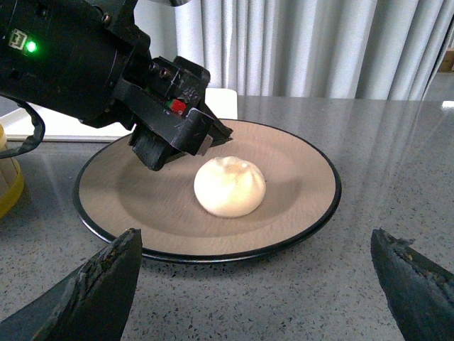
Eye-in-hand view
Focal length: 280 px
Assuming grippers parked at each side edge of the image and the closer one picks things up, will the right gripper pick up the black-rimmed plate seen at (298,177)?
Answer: yes
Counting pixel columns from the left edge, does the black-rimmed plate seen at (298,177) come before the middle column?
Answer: no
